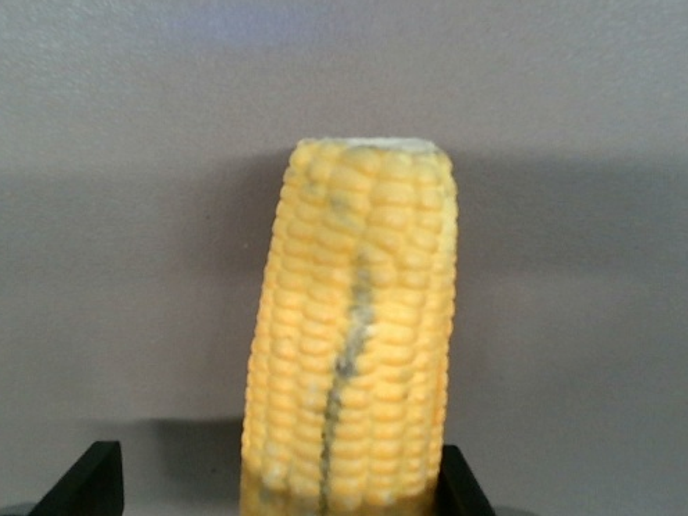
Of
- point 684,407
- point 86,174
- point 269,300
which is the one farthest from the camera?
point 684,407

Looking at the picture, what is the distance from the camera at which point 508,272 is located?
0.486 ft

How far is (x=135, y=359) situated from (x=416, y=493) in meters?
0.085

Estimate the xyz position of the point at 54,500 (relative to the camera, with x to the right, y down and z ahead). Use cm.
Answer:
(-6.3, 5.3, 11.3)

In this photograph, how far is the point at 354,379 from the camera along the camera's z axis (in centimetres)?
10.9

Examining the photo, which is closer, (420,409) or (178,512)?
(420,409)

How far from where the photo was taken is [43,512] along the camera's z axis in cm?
11.0

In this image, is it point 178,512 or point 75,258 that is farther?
point 178,512

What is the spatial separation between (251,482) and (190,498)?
0.058m

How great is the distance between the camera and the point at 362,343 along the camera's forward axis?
10.8 centimetres

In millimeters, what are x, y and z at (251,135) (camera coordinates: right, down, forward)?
(-23, -31, 135)

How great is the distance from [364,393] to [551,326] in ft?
0.227

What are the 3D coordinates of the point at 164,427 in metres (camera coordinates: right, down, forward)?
(-0.053, 0.050, 0.156)

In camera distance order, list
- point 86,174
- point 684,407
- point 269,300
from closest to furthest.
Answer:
point 269,300 → point 86,174 → point 684,407

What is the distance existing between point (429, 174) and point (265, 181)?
0.048 metres

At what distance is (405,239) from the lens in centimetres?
10.6

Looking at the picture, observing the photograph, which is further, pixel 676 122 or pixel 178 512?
pixel 178 512

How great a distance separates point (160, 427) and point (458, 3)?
14.1 cm

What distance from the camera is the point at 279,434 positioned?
0.113m

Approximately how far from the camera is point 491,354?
0.154 m

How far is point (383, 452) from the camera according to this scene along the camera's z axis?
113mm

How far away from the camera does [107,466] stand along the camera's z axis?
13.5 cm

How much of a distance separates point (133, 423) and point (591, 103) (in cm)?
15.3
